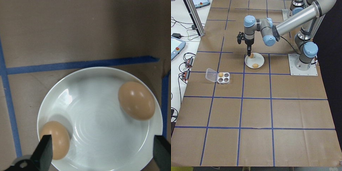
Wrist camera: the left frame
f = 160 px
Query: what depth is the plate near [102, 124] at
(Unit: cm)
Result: 25.3 cm
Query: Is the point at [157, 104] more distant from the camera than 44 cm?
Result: nope
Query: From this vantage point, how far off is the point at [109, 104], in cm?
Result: 24.6 cm
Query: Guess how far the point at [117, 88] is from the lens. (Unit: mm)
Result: 238 mm
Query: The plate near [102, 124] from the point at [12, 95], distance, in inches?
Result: 5.7 in
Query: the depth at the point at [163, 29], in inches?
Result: 8.9 in
